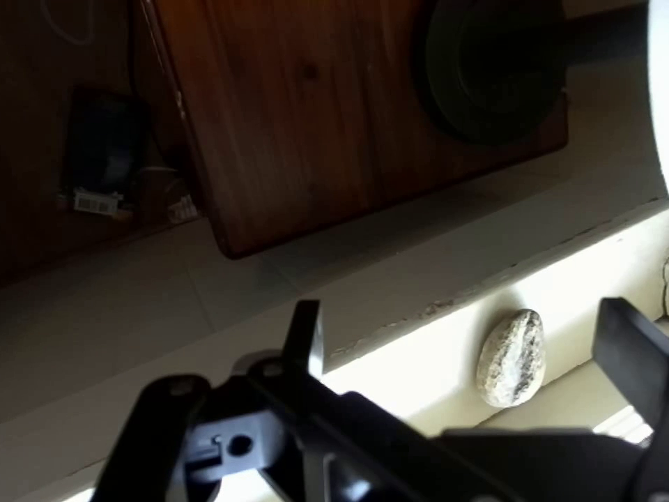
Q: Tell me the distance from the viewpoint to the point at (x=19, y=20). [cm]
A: approx. 77.0 centimeters
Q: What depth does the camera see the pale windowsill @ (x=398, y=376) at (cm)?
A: approx. 27.9 centimeters
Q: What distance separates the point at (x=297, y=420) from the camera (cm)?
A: approx. 9.6 centimeters
